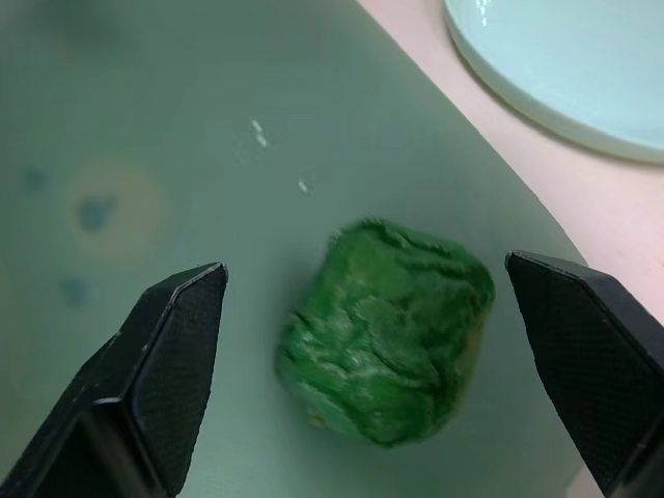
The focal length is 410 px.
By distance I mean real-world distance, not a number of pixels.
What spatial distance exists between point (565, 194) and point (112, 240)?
18.3 cm

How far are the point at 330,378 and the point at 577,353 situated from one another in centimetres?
5.2

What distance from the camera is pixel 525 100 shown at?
190mm

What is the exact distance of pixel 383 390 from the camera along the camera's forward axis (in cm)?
9.6

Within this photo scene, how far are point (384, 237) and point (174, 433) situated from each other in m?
0.068

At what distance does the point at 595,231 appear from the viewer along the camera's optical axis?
164 millimetres

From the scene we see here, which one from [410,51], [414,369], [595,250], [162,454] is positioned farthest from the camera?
[410,51]

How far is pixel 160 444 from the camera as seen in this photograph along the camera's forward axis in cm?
6.2

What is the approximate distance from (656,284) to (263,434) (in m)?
0.157

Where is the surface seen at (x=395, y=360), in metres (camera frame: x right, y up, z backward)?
(0.016, -0.026, -0.095)

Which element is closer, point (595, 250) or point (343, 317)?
point (343, 317)

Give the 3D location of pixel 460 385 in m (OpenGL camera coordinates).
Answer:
(0.033, -0.034, -0.100)

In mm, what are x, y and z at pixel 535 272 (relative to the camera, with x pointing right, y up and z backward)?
(47, -5, -91)

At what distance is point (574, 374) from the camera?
0.074 metres

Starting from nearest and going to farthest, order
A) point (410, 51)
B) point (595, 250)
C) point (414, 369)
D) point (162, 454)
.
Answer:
1. point (162, 454)
2. point (414, 369)
3. point (595, 250)
4. point (410, 51)

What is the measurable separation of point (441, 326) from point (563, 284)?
0.099ft

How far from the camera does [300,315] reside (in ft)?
0.351

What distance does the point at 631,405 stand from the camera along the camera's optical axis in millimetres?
61

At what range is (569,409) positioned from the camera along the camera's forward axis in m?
0.076

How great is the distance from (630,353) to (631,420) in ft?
0.034

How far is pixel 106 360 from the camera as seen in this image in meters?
0.061
